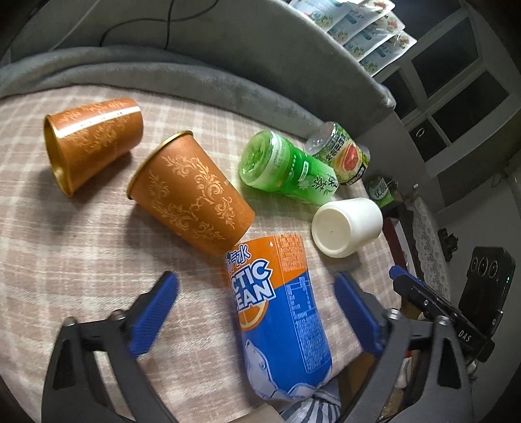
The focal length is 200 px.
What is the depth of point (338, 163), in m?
0.304
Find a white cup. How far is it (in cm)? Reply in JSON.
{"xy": [344, 225], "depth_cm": 21.2}
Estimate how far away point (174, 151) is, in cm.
11.7
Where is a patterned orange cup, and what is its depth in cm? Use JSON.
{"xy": [178, 184], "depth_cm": 12.0}
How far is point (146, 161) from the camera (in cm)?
10.9
